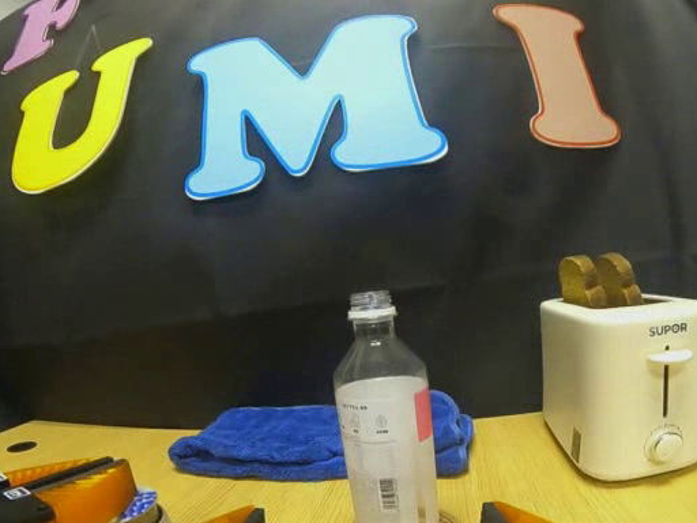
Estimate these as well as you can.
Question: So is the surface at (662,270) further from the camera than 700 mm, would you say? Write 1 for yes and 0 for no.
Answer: 0

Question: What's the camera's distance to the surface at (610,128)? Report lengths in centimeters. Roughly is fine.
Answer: approximately 50 cm

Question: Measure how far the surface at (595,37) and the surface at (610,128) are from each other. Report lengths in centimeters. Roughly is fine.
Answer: approximately 20 cm

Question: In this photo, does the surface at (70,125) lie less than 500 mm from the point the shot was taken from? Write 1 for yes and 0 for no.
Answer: 0

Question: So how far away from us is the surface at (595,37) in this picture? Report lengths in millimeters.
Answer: approximately 520 mm

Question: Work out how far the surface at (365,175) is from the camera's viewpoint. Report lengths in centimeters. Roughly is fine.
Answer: approximately 53 cm

